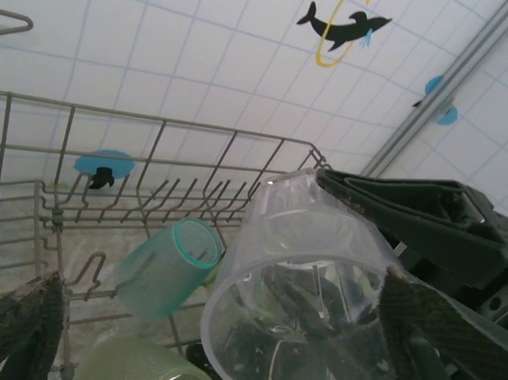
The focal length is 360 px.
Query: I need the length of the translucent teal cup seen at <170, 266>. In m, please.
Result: 0.118m
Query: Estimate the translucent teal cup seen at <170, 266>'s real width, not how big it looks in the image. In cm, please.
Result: 6.8cm
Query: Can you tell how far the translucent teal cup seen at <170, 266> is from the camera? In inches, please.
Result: 12.5in
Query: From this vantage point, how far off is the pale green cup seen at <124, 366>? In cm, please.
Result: 24.8cm
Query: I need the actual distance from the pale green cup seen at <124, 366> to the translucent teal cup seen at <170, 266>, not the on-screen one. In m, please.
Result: 0.091m
